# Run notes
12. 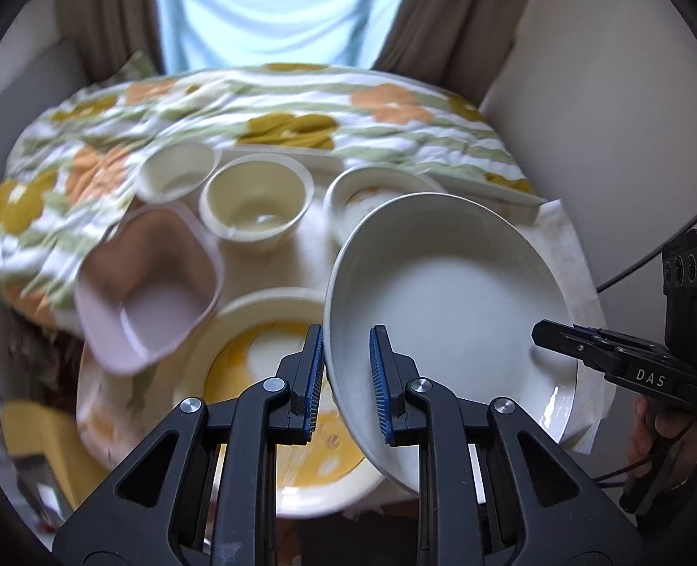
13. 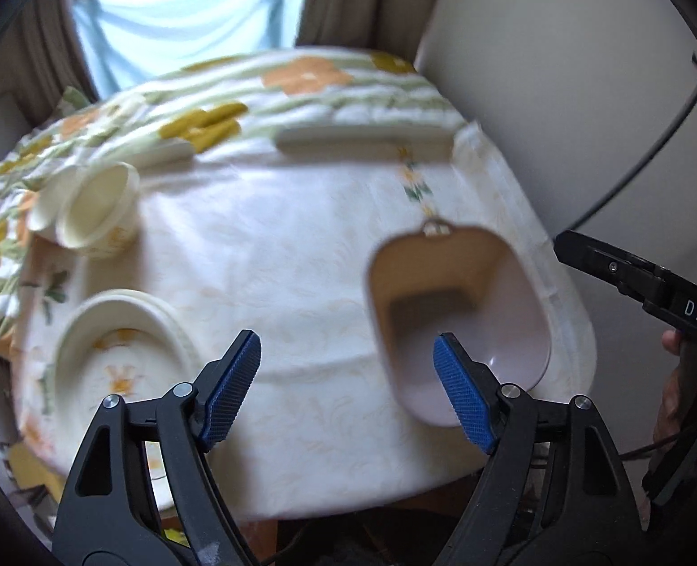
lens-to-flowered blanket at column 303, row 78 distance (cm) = 70.9
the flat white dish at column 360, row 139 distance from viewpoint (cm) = 32.7
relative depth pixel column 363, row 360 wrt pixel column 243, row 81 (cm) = -44.8
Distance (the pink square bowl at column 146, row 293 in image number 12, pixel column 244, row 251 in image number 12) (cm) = 12.4
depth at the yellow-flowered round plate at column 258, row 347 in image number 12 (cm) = 22.1
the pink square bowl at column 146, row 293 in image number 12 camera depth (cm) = 24.1
